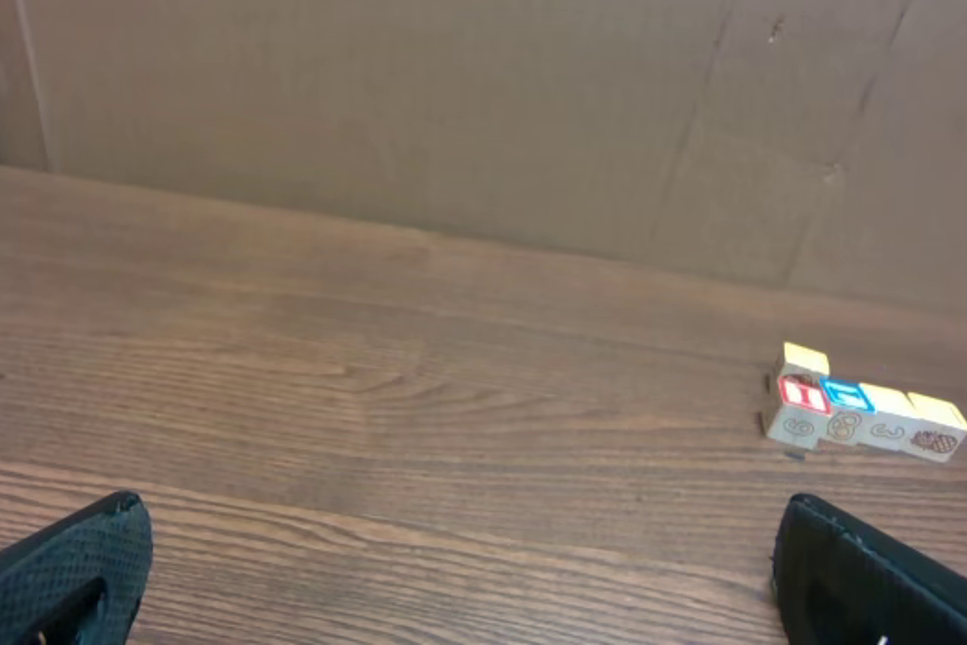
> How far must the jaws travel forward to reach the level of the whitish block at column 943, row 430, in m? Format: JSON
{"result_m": 0.246}
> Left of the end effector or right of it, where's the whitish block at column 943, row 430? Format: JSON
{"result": "right"}
